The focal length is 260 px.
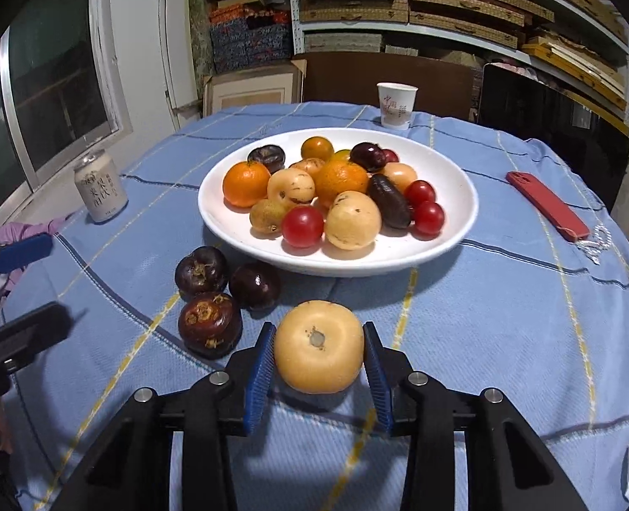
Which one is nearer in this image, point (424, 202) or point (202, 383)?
point (202, 383)

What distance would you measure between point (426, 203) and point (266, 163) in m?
0.172

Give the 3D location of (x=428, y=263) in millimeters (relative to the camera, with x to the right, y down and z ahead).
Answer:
(89, 6, 190)

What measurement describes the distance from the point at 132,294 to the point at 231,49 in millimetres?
1665

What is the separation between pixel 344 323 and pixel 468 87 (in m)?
1.311

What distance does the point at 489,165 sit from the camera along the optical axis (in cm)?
32.6

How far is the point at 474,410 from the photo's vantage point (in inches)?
2.34

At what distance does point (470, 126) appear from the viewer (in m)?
0.453

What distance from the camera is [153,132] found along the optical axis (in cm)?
112.9

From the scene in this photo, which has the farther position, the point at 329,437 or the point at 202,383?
the point at 329,437

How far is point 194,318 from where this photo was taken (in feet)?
0.465

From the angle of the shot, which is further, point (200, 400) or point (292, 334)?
point (292, 334)

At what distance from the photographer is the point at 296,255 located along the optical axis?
0.186 m

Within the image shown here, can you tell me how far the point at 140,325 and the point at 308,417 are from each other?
0.457 ft

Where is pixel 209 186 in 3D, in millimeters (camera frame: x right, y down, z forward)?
(-98, -64, 225)

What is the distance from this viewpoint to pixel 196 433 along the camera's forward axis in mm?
51

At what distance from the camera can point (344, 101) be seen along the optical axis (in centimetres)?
112.9

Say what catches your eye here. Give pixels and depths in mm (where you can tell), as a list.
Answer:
- paper cup (395, 104): 387 mm
- red phone (547, 205)
- tan round fruit (319, 347): 100 mm
- white plate (424, 248)
